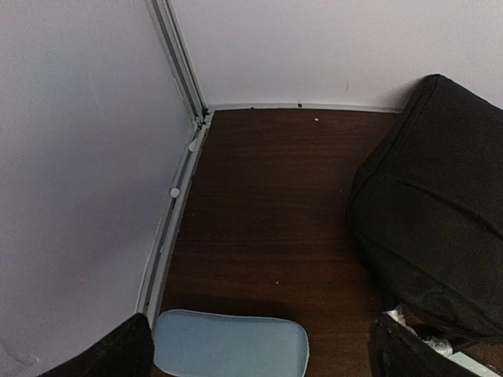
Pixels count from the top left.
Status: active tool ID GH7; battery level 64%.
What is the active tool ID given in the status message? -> The active tool ID is GH7.
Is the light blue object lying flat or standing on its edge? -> The light blue object is lying flat.
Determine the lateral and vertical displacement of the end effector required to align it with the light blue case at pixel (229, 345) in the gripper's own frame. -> Left: 3.2cm / down: 15.7cm.
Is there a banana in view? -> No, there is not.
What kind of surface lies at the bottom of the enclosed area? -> A dark brown wood-grain surface.
